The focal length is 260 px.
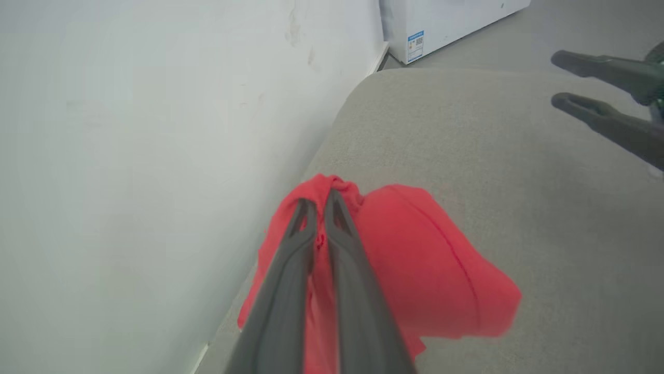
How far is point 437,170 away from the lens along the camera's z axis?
1.328 feet

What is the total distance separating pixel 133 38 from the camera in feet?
1.00

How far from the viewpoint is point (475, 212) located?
35.7 centimetres

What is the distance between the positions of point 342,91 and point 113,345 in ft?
2.42

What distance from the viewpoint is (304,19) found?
528 mm

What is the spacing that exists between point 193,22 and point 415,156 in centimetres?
39.5

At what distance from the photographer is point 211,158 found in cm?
45.3

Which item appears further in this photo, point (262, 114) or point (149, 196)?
point (262, 114)

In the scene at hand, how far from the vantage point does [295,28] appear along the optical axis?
0.52m

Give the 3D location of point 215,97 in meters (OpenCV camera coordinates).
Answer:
(-0.190, -0.136, 0.422)

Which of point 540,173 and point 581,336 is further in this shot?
point 540,173

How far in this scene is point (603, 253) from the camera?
297 millimetres

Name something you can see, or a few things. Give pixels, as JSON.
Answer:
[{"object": "white box", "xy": [441, 26]}]

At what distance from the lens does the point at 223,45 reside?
1.326 feet

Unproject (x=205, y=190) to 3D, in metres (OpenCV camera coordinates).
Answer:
(-0.227, 0.022, 0.463)

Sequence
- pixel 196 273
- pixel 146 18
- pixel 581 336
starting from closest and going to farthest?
pixel 581 336, pixel 146 18, pixel 196 273

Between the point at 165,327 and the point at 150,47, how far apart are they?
1.619 ft

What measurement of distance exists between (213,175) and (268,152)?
0.14m
